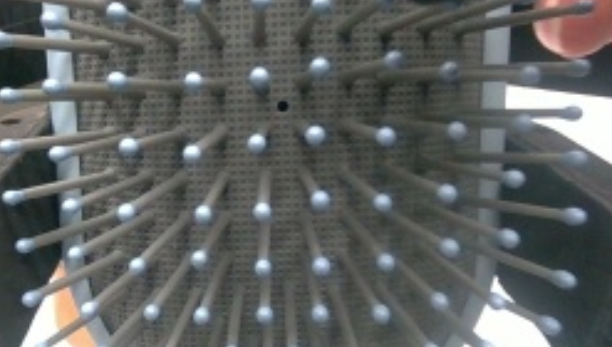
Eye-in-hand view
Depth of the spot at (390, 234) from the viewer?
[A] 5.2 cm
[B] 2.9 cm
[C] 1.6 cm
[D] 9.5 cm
D
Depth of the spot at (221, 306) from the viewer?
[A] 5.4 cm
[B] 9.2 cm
B
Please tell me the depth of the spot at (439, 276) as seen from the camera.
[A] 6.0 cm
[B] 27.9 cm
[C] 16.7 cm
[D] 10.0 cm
D
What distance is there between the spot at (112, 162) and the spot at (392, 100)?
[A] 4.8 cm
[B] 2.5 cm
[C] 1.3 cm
A
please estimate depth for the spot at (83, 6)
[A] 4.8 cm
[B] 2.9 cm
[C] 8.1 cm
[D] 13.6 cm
C
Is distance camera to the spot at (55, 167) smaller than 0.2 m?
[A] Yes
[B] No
A
